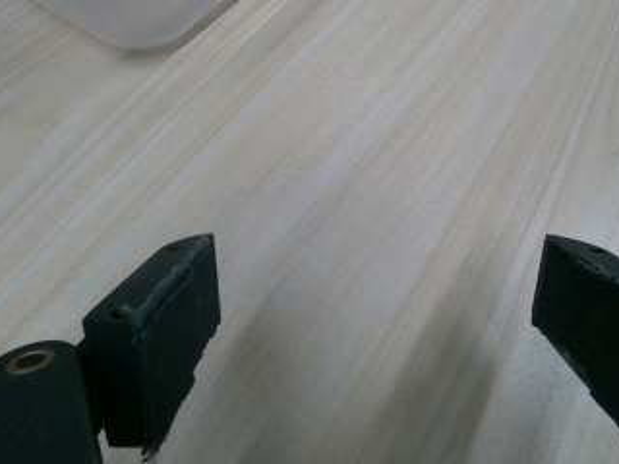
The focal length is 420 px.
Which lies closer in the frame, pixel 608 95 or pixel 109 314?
pixel 109 314

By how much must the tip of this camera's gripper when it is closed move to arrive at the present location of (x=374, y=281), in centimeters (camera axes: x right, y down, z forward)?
(0.1, 0.7, 1.1)

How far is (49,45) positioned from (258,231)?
11.6cm

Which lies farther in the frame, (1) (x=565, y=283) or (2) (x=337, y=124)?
(2) (x=337, y=124)

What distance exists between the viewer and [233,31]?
0.555 feet

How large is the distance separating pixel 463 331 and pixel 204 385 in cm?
7.3

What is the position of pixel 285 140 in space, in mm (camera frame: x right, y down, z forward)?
(-8, -32, 146)

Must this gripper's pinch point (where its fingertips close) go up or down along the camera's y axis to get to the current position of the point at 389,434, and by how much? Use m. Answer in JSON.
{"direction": "down", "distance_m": 0.044}

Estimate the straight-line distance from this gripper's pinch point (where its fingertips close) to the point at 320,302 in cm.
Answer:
2.2

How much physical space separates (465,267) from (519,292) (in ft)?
0.056

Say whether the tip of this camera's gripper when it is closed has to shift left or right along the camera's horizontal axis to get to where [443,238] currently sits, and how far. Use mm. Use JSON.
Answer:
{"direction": "right", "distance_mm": 24}

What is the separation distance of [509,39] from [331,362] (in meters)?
0.145

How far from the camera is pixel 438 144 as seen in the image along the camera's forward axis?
14.3 cm

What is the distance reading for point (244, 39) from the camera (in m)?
0.167

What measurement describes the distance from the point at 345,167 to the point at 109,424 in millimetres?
99

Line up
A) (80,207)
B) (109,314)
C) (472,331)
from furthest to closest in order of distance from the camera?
1. (80,207)
2. (472,331)
3. (109,314)

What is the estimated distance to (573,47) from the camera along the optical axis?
161 millimetres

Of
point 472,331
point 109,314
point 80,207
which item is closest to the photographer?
point 109,314

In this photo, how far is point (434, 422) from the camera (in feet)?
0.350

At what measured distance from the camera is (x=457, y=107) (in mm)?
150

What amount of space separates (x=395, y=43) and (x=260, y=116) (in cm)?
6.3

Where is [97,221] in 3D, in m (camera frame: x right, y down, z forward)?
(-0.065, -0.003, 0.135)

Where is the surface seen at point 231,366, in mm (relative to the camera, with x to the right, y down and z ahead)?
(-21, 36, 115)

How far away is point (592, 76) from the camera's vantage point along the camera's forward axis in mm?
155

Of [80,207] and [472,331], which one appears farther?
[80,207]

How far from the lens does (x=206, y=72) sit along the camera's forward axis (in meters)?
0.160

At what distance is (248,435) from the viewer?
108 millimetres
